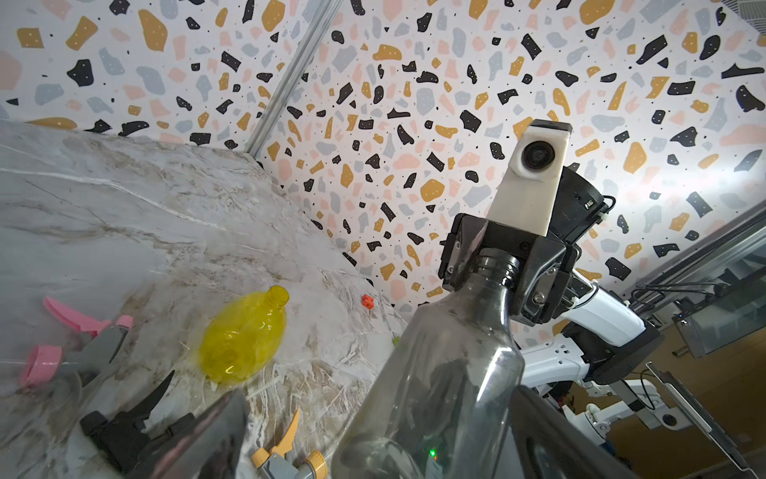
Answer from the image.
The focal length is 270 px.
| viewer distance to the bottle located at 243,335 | 33.1 centimetres |
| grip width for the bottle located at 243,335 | 8.6 centimetres |
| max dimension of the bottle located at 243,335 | 14.1 centimetres |
